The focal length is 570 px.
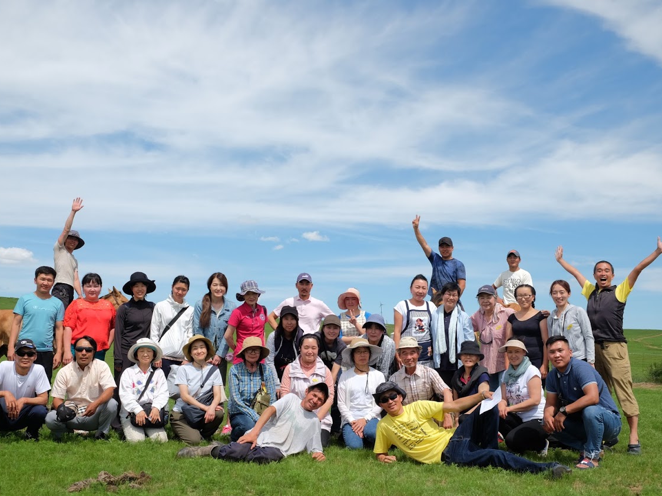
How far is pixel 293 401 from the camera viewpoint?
7.89 metres

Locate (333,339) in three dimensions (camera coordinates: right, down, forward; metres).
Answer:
(0.04, 1.49, 9.16)

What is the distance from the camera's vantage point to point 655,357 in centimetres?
3724

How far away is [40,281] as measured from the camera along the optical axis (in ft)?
30.3

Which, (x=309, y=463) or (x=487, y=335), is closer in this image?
(x=309, y=463)

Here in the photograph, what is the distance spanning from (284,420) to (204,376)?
5.71 ft

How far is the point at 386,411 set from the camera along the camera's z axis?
26.8 ft

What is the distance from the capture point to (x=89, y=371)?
8734 millimetres

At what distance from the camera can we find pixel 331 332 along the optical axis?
29.8 feet

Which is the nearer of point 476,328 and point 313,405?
point 313,405

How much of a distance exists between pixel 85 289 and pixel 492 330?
22.4 ft

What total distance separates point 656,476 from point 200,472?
18.4 ft

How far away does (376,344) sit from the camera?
897cm

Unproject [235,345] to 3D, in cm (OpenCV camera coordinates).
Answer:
(-160, 164, 949)

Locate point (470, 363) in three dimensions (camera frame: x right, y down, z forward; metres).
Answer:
(2.03, 1.69, 8.22)

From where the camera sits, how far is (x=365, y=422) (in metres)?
8.43

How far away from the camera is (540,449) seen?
8.00 metres

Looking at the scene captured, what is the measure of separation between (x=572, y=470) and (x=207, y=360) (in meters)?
5.51

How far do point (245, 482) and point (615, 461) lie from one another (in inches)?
195

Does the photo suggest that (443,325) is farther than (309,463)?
Yes

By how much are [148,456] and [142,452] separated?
0.29 meters
